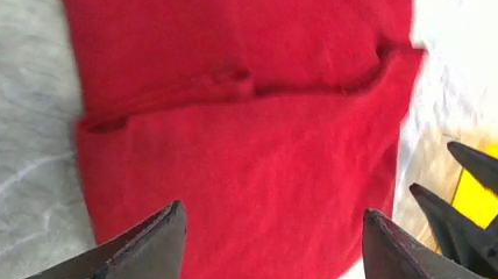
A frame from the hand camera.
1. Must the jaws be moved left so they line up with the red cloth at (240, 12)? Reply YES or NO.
YES
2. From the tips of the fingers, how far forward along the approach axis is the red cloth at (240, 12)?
14.1 centimetres
